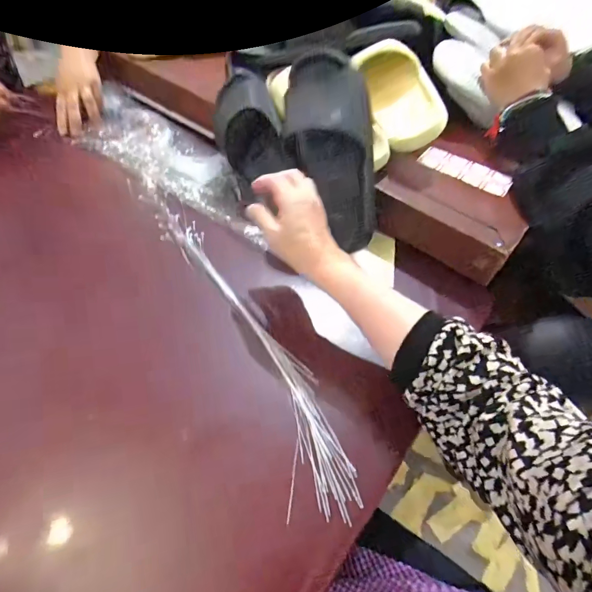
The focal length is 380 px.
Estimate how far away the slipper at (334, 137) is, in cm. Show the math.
Edges: (336, 50), (343, 249)
Actual size across the line of sight ~ 26.7 cm
Size in the image = sqrt((343 - 336)**2 + (249 - 50)**2) = 199 px
Distance from the camera = focal length * actual size / size in the image = 380 * 26.7 / 199 = 51.0 cm
